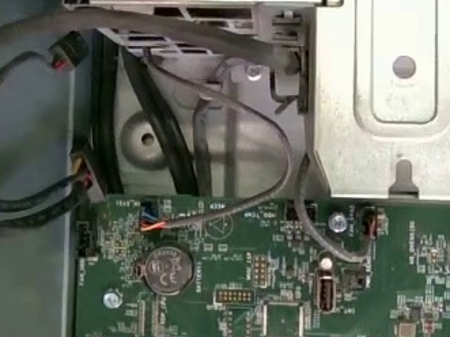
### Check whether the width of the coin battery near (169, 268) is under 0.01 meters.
no

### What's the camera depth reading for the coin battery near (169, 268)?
The camera is 0.221 meters from the coin battery near (169, 268).

